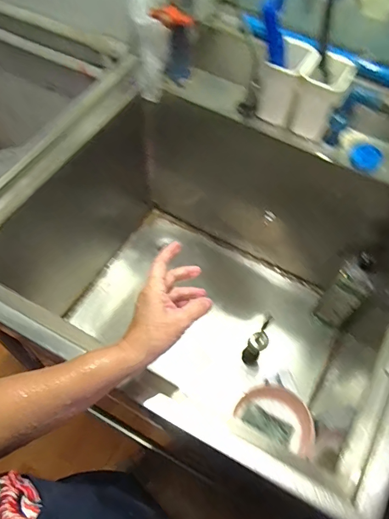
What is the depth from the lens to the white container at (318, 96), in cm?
73.5
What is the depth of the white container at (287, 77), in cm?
75.4
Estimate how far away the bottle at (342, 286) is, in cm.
91.0
